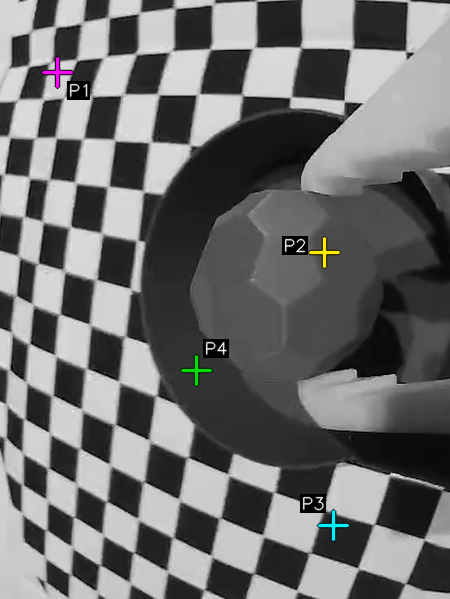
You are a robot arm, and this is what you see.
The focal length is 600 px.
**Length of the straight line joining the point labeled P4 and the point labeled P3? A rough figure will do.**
Looks like 3 inches.

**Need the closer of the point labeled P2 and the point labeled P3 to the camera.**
The point labeled P2 is closest.

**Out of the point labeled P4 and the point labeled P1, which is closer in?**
The point labeled P4 is closest.

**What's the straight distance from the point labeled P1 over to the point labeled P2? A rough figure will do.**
Roughly 8 inches in a straight line.

